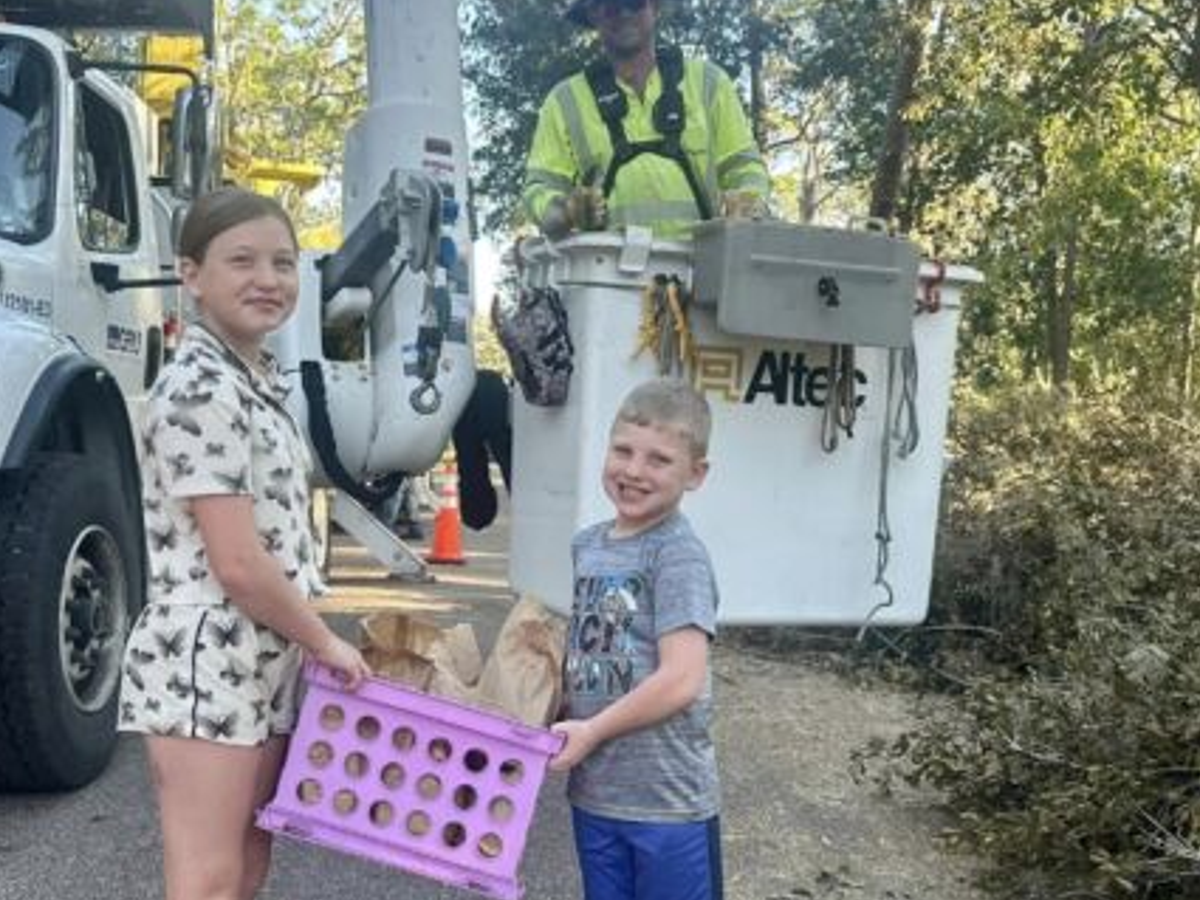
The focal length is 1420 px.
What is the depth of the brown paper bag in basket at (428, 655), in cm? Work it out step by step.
Edge pixels: (359, 642), (482, 665)
Real span: about 23.0 cm
Span in pixels = sqrt((482 - 359)^2 + (665 - 642)^2) = 125 px
Distance = focal length * real span / span in pixels = 1420 * 23.0 / 125 = 261.3 cm
